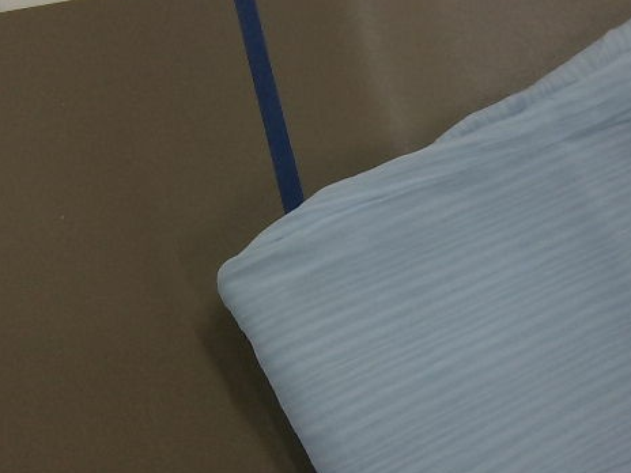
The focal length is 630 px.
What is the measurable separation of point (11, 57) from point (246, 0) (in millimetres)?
117

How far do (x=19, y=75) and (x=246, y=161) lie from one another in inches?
4.61

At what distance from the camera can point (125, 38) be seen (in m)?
0.31

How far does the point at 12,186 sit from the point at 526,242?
23.5 centimetres

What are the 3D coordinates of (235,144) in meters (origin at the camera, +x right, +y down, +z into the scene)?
(-0.037, -0.043, 0.299)

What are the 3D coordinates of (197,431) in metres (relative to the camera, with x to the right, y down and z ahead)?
(-0.048, 0.080, 0.264)

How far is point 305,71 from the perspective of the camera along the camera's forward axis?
0.31m

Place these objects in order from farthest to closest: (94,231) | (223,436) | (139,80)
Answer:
1. (139,80)
2. (94,231)
3. (223,436)

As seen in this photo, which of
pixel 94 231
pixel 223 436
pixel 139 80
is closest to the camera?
pixel 223 436

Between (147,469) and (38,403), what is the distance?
53 mm

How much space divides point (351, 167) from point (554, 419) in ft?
0.47

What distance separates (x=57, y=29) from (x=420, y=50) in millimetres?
179

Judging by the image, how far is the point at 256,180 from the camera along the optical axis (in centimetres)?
29.4

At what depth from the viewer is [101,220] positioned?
289mm

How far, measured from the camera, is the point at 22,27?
31.5 centimetres

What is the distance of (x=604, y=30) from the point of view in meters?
0.32

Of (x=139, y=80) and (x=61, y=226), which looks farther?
(x=139, y=80)

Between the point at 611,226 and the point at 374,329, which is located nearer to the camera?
the point at 374,329

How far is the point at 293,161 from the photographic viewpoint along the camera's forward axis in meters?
0.30

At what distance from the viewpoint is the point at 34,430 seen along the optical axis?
0.865ft

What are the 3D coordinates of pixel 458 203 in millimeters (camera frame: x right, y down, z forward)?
(66, -15, 287)

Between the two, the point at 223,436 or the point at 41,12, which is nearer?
the point at 223,436

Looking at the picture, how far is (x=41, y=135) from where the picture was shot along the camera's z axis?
0.30 meters
